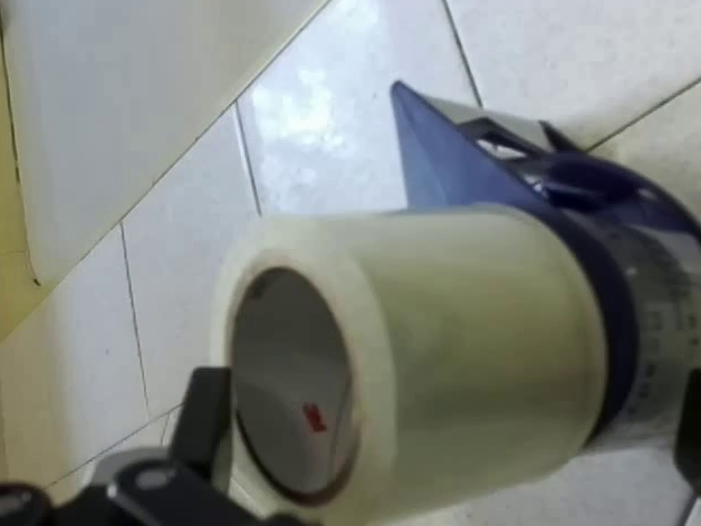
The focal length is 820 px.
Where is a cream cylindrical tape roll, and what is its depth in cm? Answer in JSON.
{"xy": [407, 326], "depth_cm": 12.5}
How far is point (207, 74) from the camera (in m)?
0.386
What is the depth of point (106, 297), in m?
0.431
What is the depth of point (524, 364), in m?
0.138
